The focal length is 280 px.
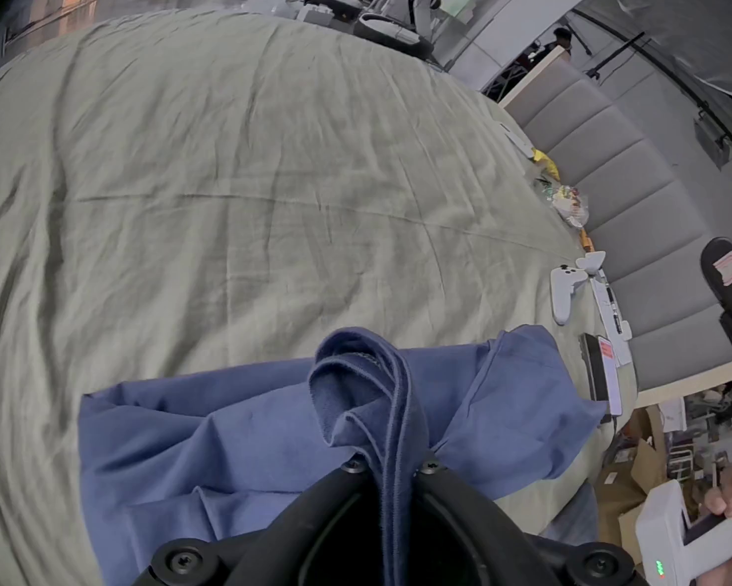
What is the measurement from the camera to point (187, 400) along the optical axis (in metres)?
0.13

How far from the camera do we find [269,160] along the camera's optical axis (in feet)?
0.84

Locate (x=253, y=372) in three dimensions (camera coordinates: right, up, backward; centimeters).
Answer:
(-6.9, -4.6, -15.7)

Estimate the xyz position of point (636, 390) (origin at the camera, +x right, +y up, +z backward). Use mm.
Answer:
(684, -228, -462)

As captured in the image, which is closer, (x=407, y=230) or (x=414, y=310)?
(x=414, y=310)

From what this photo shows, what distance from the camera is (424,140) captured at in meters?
0.42

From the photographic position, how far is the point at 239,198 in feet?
0.73

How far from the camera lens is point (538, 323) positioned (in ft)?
1.11

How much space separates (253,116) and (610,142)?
91.5 cm

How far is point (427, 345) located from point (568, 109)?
3.285ft

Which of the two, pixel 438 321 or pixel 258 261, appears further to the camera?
pixel 438 321

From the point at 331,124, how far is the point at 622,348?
75.9cm

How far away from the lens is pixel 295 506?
62mm

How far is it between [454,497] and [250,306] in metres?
0.17

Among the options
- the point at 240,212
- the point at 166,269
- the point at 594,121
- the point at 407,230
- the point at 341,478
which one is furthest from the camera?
the point at 594,121

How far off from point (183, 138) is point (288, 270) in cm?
18.9

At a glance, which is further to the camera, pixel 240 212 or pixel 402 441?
pixel 240 212

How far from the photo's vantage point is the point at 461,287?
0.965 feet

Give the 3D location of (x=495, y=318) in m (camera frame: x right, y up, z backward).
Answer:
(0.148, -0.027, -0.301)

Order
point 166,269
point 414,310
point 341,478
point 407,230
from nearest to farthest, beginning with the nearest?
point 341,478, point 166,269, point 414,310, point 407,230

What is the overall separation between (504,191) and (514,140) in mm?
386

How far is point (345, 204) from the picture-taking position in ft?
0.89

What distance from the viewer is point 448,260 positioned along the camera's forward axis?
0.993 feet
